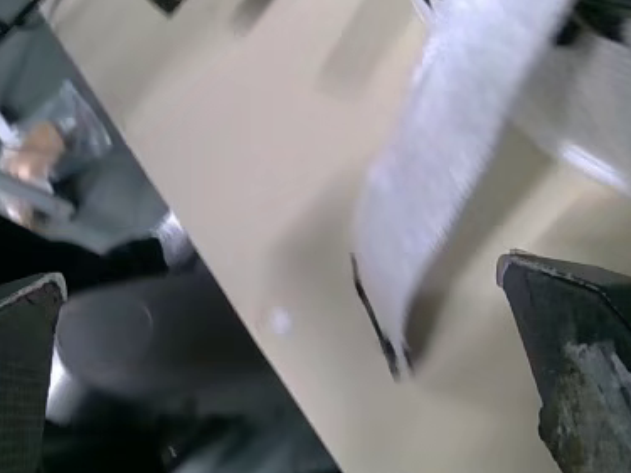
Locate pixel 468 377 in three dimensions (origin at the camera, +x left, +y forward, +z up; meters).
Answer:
(-0.029, 0.130, -0.027)

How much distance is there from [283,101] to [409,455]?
0.10 m

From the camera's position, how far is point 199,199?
0.19 m

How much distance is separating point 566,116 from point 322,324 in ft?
0.23

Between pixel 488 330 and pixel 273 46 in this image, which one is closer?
pixel 488 330

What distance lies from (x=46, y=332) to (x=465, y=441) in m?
0.08

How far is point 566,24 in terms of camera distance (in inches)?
3.54

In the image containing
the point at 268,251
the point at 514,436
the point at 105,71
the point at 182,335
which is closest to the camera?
the point at 514,436

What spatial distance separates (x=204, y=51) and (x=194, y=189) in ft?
0.18

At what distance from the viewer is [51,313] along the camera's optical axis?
3.86 inches

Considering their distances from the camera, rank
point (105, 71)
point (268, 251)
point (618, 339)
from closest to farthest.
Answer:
point (618, 339) → point (268, 251) → point (105, 71)

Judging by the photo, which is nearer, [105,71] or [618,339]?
[618,339]

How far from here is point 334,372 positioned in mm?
147

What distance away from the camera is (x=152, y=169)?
21.1 cm

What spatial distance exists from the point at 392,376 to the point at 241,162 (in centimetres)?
8.0

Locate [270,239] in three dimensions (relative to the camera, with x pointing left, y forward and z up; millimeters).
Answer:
(12, 173, -1)

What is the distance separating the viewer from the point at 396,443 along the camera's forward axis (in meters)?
0.13

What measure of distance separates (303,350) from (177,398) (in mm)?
245

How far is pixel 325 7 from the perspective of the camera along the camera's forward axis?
7.61 inches

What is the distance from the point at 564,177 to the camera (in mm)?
135

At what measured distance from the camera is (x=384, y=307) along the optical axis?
14.5cm

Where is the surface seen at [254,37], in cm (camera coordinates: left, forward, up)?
(1.9, 20.7, 6.3)

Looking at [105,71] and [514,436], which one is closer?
[514,436]
